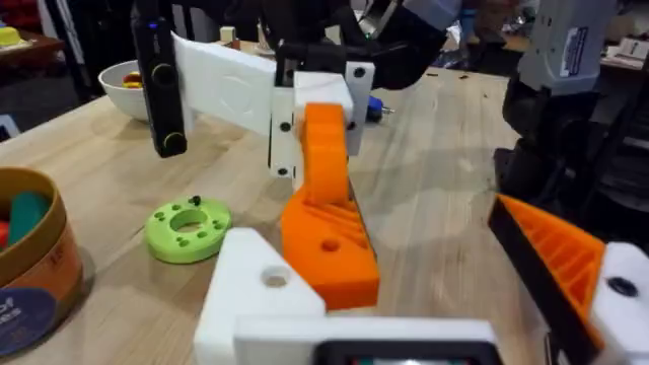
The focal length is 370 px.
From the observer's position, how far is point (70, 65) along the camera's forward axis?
256.4 cm

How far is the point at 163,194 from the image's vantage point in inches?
18.13

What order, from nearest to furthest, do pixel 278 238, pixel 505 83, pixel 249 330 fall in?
pixel 249 330, pixel 278 238, pixel 505 83

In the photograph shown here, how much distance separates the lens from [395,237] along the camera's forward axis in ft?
1.35

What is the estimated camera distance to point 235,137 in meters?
0.58

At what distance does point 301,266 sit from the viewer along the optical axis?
151mm

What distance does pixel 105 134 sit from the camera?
1.901 ft

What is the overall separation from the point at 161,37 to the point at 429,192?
1.157ft

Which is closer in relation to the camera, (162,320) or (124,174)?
(162,320)

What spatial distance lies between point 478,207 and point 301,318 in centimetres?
41.2

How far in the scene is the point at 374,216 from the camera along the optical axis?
1.447 feet

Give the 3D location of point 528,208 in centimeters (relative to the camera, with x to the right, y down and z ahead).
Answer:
(10.5, 1.1, 18.7)

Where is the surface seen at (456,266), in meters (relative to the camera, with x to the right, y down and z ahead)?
(0.140, 0.083, 0.382)

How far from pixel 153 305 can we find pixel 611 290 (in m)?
0.33

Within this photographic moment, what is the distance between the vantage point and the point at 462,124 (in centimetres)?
65.9

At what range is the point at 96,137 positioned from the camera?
56.9cm

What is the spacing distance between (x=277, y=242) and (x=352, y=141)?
0.17m

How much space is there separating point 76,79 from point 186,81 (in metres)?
2.91

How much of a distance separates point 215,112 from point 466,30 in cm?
172.2

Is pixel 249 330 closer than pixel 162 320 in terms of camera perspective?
Yes

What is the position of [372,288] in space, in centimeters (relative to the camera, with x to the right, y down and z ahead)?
(2.1, 4.1, 14.9)

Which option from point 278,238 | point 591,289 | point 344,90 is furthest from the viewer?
point 278,238

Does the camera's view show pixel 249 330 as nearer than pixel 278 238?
Yes
